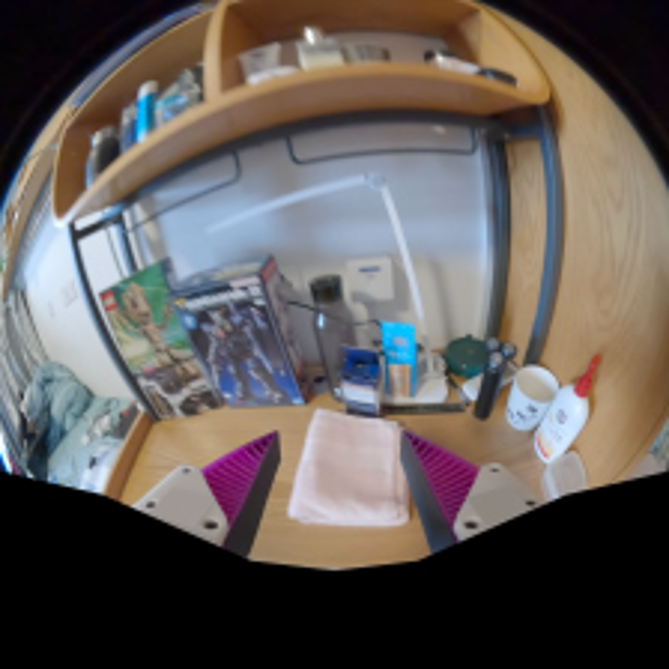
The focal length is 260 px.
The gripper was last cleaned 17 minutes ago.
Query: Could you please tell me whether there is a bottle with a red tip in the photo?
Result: Yes, there is a white bottle with a red tip.
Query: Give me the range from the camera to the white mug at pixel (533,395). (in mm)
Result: 356
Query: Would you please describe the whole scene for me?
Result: This is a wide, fisheye view of a wooden desk with a shelf above it, seen from just behind a gripper with purple and black fingers. Boxes, bottles, a cup and a slim white lamp stand towards the back and right of the desk, and various containers sit on the shelf. Some bluish fabric can be seen off to the left.
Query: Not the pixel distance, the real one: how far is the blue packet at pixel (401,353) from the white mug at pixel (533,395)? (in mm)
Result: 265
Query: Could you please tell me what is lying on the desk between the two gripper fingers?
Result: It is a folded, pale pink cloth that looks like a towel.
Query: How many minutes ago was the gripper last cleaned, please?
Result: 17 minutes ago.
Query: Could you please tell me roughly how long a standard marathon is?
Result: About 42.2 kilometres.
